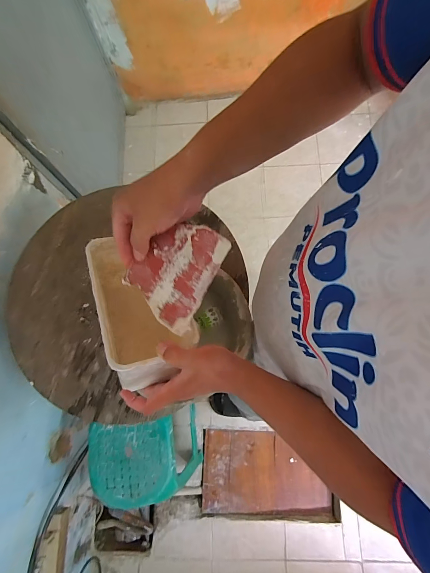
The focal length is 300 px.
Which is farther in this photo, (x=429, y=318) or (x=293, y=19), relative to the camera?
(x=293, y=19)

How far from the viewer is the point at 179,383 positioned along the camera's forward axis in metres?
0.37

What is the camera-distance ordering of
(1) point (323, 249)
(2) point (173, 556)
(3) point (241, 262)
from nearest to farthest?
(1) point (323, 249) → (3) point (241, 262) → (2) point (173, 556)

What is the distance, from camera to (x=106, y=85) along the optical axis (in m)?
1.63

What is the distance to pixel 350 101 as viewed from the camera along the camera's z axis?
0.34 meters

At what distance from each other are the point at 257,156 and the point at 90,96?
67.28 inches

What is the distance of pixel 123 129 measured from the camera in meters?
1.72

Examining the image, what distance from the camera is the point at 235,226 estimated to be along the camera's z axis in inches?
62.71

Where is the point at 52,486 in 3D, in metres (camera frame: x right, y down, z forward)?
(-0.520, 0.641, 0.955)

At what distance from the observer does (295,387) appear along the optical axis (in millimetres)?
382

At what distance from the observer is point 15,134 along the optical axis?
85.8cm

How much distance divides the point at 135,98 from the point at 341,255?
1896mm

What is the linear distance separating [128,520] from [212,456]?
408 mm

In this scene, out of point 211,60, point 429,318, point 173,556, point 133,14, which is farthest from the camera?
point 211,60

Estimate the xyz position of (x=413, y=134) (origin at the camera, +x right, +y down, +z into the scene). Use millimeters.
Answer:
(136, -105, 206)

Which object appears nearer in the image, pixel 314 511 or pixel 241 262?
pixel 241 262

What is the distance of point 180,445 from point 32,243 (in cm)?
104.5

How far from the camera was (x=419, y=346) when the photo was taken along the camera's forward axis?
18.1cm

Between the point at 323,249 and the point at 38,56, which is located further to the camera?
the point at 38,56

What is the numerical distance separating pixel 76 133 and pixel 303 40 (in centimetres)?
165.8

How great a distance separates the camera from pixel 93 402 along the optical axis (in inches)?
26.67

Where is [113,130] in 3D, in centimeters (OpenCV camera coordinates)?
(-58.6, -90.4, 173.4)

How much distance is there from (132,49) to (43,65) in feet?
1.45
